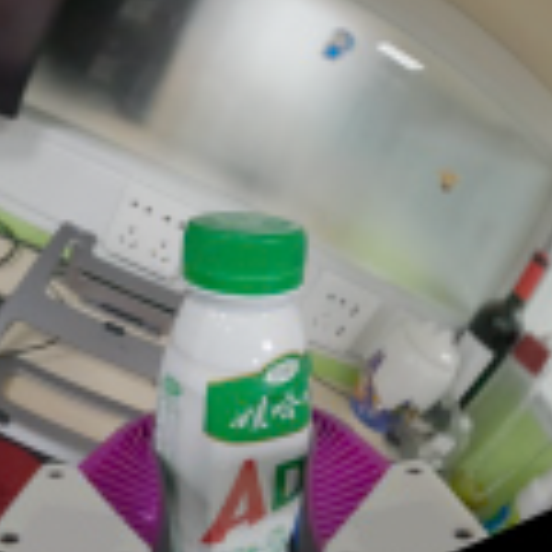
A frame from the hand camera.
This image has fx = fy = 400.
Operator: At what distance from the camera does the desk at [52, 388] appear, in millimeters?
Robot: 279 mm
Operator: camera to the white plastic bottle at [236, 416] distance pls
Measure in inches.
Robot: 3.9 in
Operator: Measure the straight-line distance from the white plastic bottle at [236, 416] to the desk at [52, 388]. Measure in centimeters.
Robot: 25.2 cm
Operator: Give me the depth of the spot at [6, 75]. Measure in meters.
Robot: 0.282 m
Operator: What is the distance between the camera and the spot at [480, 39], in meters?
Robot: 0.352 m
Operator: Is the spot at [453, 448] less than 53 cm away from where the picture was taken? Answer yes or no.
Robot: yes
